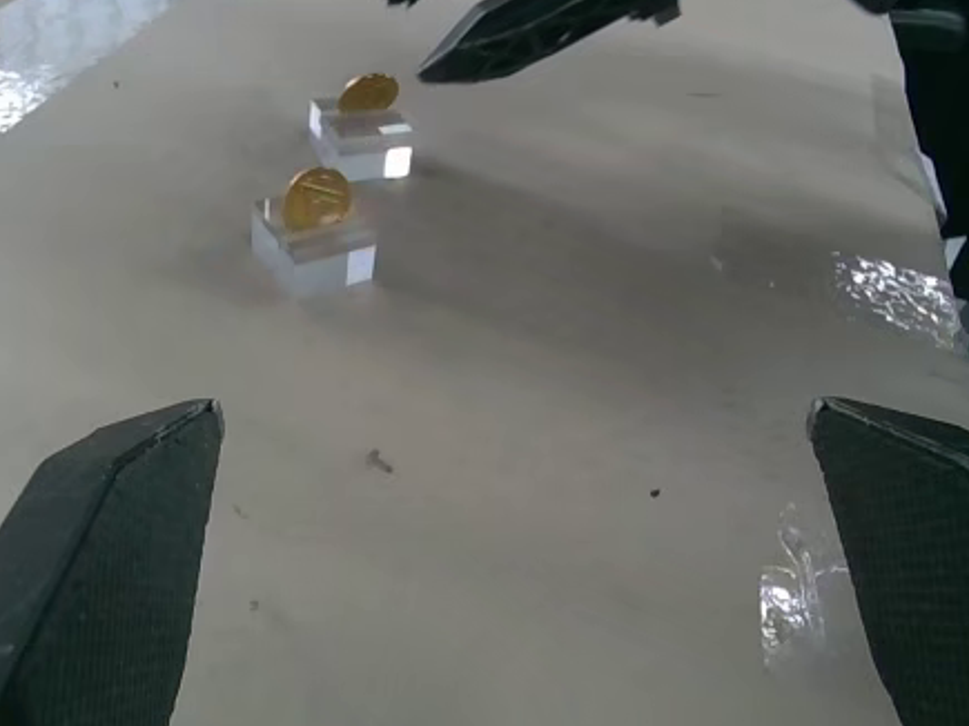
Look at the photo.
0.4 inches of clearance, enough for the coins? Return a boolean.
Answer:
false
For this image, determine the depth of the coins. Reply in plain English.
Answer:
Close to 10.3 inches.
